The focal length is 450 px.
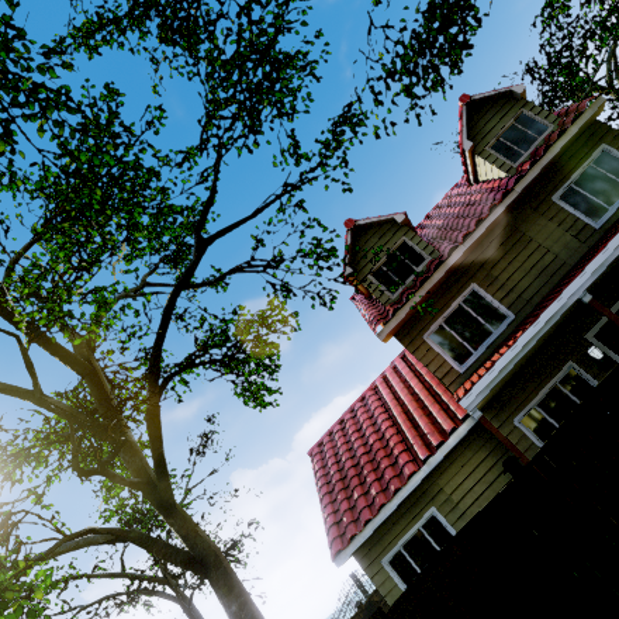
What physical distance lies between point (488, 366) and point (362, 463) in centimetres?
566

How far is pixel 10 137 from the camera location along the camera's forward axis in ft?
26.3

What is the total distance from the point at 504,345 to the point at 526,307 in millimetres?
1741

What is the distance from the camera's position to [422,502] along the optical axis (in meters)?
11.8

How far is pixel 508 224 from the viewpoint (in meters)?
11.5

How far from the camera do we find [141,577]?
2517cm

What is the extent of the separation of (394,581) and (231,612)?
13.5 ft

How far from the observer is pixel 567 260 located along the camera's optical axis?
10719mm

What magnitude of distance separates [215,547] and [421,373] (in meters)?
7.33

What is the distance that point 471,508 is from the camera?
11296mm

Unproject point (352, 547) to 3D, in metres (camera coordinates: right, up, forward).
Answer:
(1.19, -6.09, 11.89)

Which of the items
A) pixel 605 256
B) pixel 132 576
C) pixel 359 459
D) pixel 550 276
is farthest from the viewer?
pixel 132 576

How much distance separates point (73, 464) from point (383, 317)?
805cm

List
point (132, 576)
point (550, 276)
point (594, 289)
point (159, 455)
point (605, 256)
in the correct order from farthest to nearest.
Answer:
point (132, 576) → point (159, 455) → point (550, 276) → point (594, 289) → point (605, 256)

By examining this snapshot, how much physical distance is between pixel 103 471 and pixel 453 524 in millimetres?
8530

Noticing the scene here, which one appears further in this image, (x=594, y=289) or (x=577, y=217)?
(x=577, y=217)

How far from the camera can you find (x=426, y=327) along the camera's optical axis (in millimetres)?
11882

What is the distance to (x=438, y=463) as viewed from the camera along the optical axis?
38.4 ft

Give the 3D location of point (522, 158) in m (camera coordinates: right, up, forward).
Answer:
(5.97, 4.21, 11.76)

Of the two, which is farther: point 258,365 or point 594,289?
point 258,365

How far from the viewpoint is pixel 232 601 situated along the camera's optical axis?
10.4 meters

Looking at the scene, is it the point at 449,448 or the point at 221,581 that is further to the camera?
the point at 449,448

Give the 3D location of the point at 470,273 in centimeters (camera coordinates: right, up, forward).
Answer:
(439, 98, 1168)
